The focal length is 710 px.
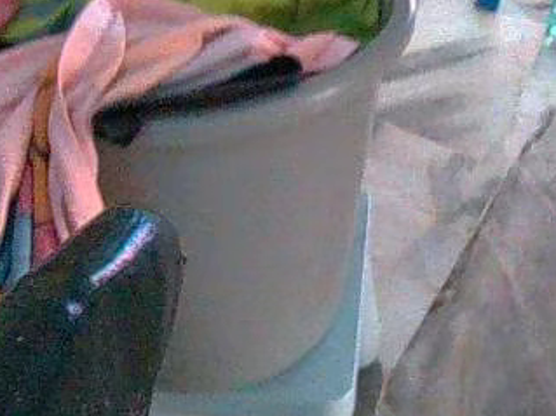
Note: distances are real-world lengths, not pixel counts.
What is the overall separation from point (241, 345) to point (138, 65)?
251 millimetres

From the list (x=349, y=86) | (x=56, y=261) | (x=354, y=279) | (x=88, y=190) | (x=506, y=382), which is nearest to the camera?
(x=56, y=261)

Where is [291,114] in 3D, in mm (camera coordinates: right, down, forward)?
(8, -48, 356)

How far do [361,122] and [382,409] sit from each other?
0.537 metres

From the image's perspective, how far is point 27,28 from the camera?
1.220ft

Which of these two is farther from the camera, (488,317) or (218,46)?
(488,317)

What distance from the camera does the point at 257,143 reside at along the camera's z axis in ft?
1.188

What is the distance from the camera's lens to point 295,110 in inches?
13.97

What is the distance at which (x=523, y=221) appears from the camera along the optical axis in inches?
42.01

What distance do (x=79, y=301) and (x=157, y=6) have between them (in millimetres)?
329

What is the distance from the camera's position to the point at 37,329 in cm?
6.9

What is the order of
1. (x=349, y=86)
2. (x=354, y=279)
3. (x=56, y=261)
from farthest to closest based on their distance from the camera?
1. (x=354, y=279)
2. (x=349, y=86)
3. (x=56, y=261)

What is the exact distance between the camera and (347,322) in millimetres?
597

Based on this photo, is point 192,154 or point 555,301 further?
point 555,301

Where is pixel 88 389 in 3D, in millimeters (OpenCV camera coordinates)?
(-19, 19, 74)

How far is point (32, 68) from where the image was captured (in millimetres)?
339

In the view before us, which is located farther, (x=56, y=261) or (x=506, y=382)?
(x=506, y=382)

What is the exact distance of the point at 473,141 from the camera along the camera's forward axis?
121.8cm

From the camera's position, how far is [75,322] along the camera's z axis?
0.072 meters

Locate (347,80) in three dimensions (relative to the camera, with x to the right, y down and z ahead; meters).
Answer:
(0.038, -0.067, 0.365)

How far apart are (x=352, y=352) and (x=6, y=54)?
0.362 m

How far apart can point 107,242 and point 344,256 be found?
45.5cm

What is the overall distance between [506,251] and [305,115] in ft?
2.463
